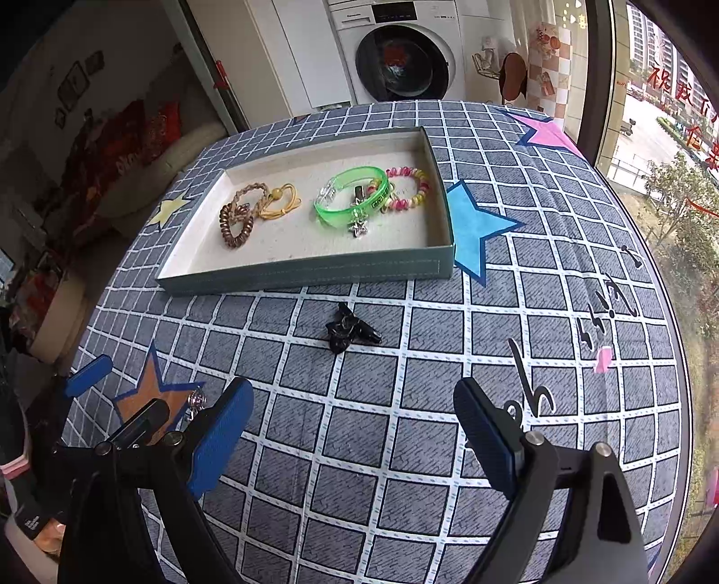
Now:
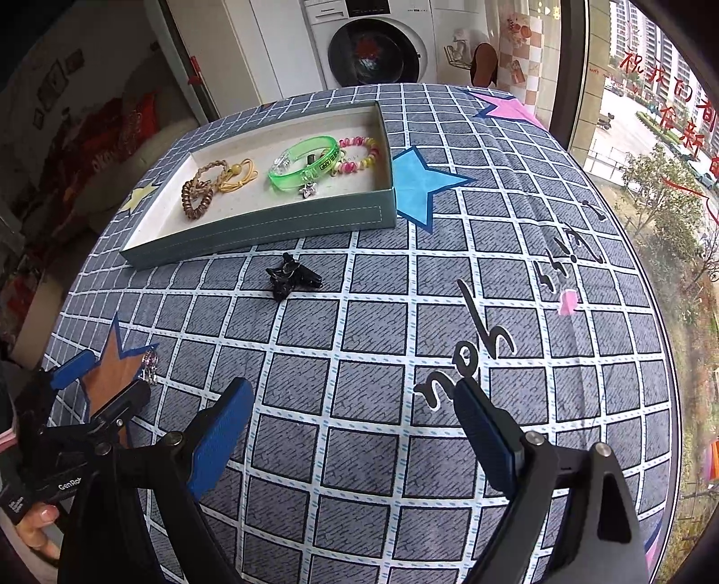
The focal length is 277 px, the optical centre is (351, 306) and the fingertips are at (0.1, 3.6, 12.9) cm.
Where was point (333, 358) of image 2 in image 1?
[392, 415]
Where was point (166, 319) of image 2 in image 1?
[212, 357]
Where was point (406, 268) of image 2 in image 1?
[462, 326]
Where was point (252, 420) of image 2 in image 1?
[312, 469]
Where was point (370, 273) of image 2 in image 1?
[427, 329]
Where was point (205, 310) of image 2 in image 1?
[256, 354]
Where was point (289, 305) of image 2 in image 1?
[347, 358]
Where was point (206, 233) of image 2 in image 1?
[253, 272]
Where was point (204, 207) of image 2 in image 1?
[245, 235]
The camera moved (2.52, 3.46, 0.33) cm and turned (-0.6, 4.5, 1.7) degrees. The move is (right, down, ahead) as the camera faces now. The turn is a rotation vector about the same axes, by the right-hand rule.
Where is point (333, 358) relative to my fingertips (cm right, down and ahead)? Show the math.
Same point in image 1: (392, 415)
Lens distortion: too large to triangulate
Depth ≈ 15.9 cm
Right of the camera = (x − centre x) × depth / focal length = (333 − 351) × 15.9 / 277 = -1.0 cm
Down from the camera = (y − centre y) × depth / focal length = (358 − 306) × 15.9 / 277 = 3.0 cm
From the fingertips = (right, down, depth) − fingertips = (-1.0, 3.0, 15.9) − (0.1, 3.6, 12.9) = (-1.1, -0.6, 3.0) cm
Between the fingers? no
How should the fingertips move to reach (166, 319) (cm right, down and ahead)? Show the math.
Same point in image 1: (212, 357)
Lens distortion: too large to triangulate
Depth ≈ 20.1 cm
Right of the camera ≈ -16.0 cm
Down from the camera ≈ 1.1 cm
From the fingertips = (right, down, depth) − fingertips = (-16.0, 1.1, 20.1) − (0.1, 3.6, 12.9) = (-16.1, -2.5, 7.2) cm
Between the fingers? no
